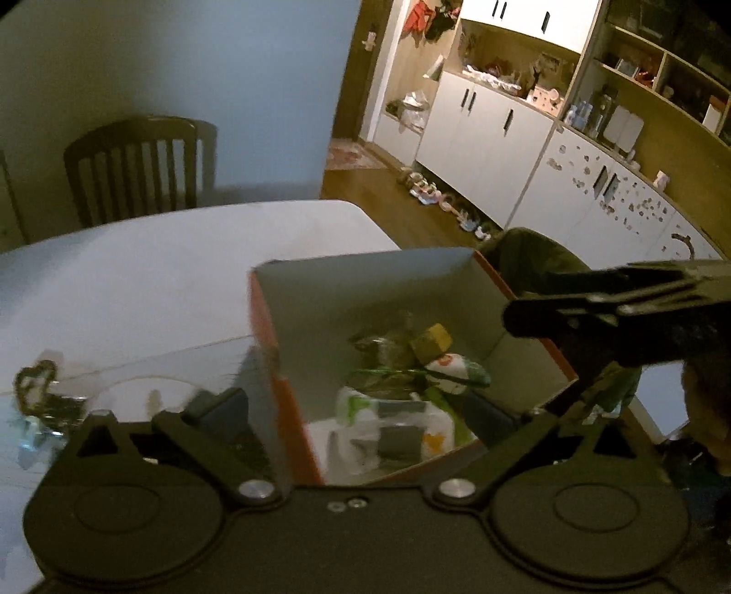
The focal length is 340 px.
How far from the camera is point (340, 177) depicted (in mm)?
2239

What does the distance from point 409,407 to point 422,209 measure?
2.053 m

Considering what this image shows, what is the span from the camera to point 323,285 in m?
0.349

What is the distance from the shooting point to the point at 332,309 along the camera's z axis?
0.377 meters

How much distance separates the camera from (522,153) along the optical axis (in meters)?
1.572

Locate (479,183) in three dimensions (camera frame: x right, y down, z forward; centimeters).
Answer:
(70.9, -78.0, 186.7)

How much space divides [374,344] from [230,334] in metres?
0.161

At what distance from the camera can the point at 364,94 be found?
2.483m

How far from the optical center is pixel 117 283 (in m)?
0.378

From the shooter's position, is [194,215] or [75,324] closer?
[75,324]

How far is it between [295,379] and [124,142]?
36.12 inches

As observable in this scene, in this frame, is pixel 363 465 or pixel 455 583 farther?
pixel 363 465

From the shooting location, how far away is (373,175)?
2.387 meters

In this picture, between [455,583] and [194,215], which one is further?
[194,215]

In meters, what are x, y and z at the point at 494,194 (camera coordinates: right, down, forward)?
(0.776, -0.688, 1.799)

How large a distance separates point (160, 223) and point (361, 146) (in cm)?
265.5

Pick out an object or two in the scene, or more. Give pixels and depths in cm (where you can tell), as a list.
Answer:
- cardboard box (365, 278): 36.9 cm
- slatted wooden chair (137, 166)
- yellow-tan block (431, 342): 35.2 cm

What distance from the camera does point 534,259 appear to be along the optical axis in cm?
67.4
